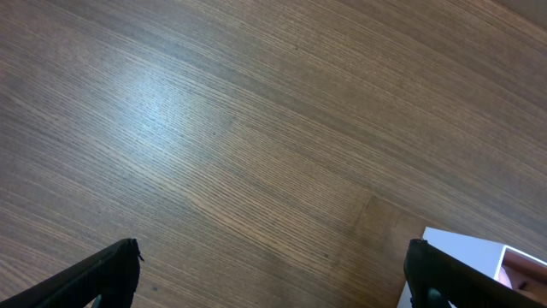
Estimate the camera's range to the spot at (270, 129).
Roughly 29.2 centimetres.

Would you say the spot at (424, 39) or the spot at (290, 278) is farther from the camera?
The spot at (424, 39) is the farther one.

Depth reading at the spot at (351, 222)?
It's 28.6 centimetres away.

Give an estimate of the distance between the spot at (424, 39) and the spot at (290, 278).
Looks like 30.6 centimetres.

